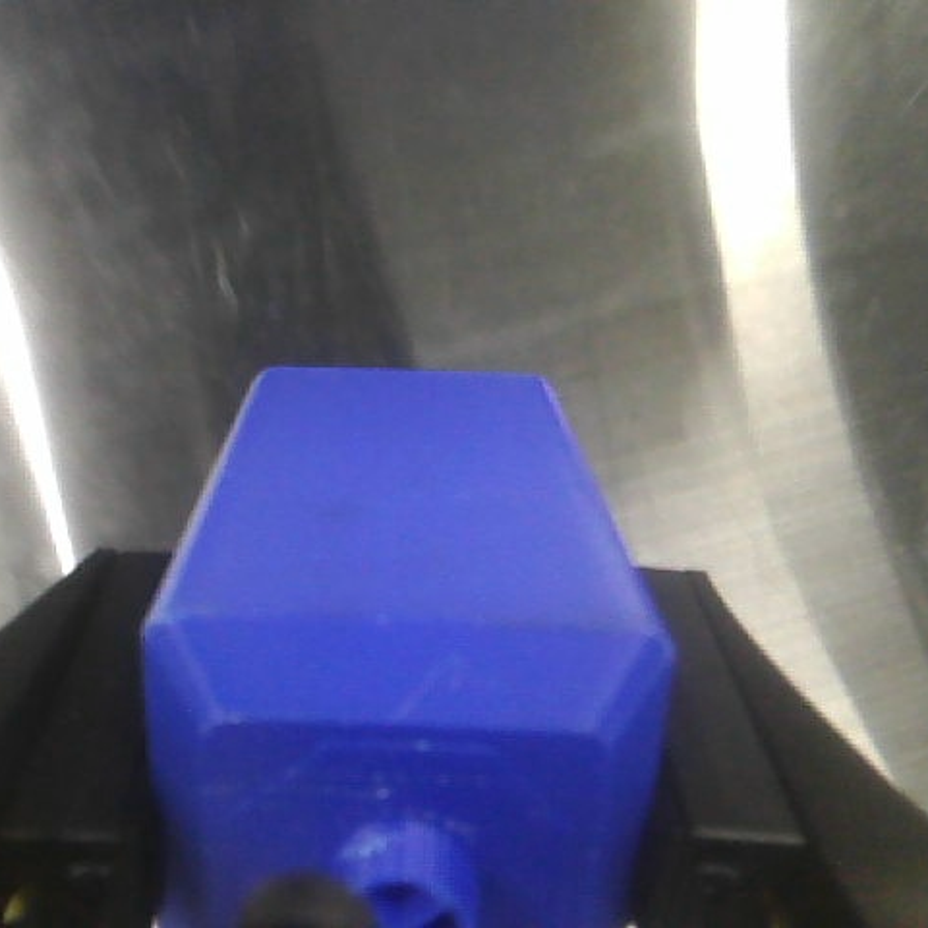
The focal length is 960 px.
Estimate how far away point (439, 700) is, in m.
0.07
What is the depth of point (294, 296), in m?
0.29
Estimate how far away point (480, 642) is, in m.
0.07
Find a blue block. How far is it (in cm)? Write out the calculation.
Location: (406, 648)
Endpoints: (145, 648), (671, 648)
Span in the image = 671 − 145 = 526 px
True span ≈ 4.1 cm
Distance from the camera = focal length × true span / span in the image = 960 × 4.1 / 526 = 7.5 cm
